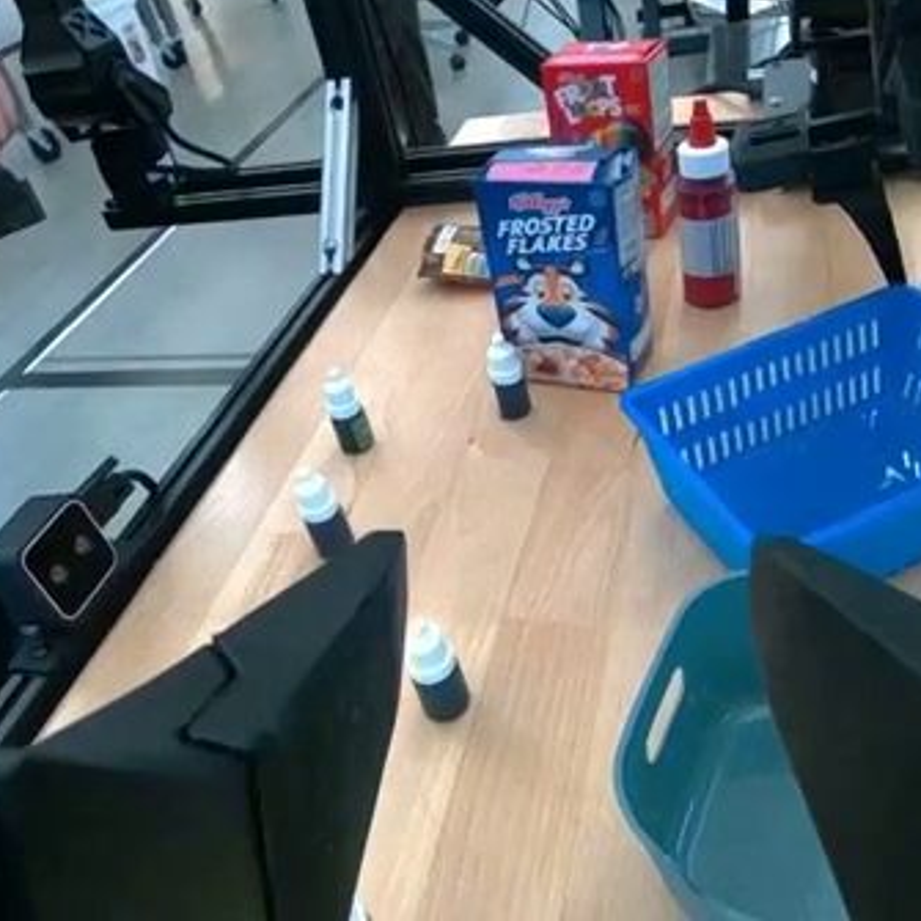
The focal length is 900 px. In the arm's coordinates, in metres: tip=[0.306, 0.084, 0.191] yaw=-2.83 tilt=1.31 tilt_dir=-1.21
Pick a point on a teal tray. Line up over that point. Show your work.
Teal tray: at (735, 782)
Going straight down, the gripper lands: below the image
Offset right in the image ≈ 0.027 m
Offset up in the image ≈ 0.092 m
Image right, in the arm's axes = (cos(yaw), sin(yaw)) = (cos(-2.83), sin(-2.83)) = (-0.952, -0.307)
Image up, in the arm's axes = (-sin(yaw), cos(yaw)) = (0.307, -0.952)
Move = offset right · image right + offset up · image up = 0.027 · (-0.952, -0.307) + 0.092 · (0.307, -0.952) = (0.003, -0.096) m
Target = tip + move = (0.306, 0.084) + (0.003, -0.096) = (0.309, -0.012) m
Distance to move = √(0.003² + (-0.096)²) = 0.096 m
Lined up before moving (within 0.02 m)? 0.096 ≥ 0.02, so no
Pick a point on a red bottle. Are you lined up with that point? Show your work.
Red bottle: at (707, 221)
Going straight down, the gripper lands: below the image
Offset right in the image ≈ 0.076 m
Offset up in the image ≈ 0.390 m
Image right, in the arm's axes = (cos(yaw), sin(yaw)) = (cos(-2.83), sin(-2.83)) = (-0.952, -0.307)
Image up, in the arm's axes = (-sin(yaw), cos(yaw)) = (0.307, -0.952)
Move = offset right · image right + offset up · image up = 0.076 · (-0.952, -0.307) + 0.390 · (0.307, -0.952) = (0.047, -0.395) m
Target = tip + move = (0.306, 0.084) + (0.047, -0.395) = (0.353, -0.311) m
Distance to move = √(0.047² + (-0.395)²) = 0.398 m
Lined up (within 0.02 m)? 0.398 ≥ 0.02, so no
